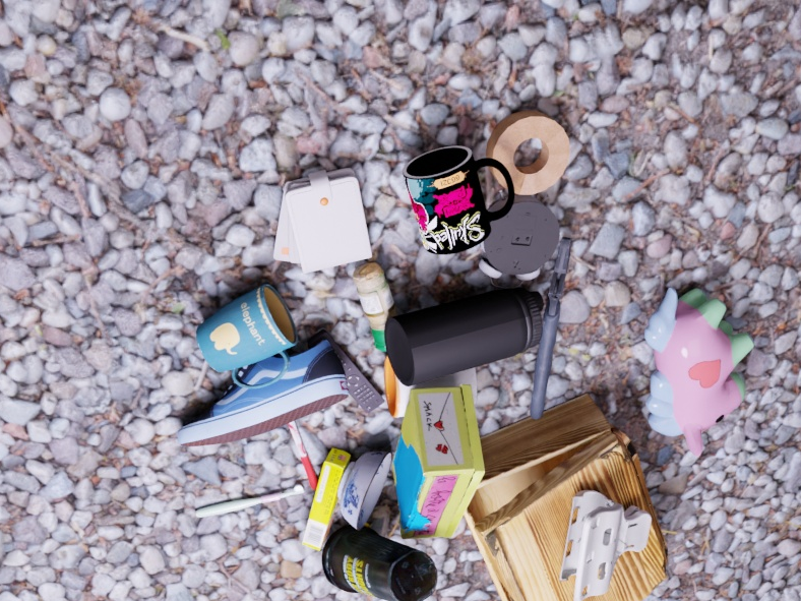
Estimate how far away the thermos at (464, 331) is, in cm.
114.9
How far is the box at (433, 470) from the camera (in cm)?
118.3
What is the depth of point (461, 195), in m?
1.036
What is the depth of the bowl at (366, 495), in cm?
126.8
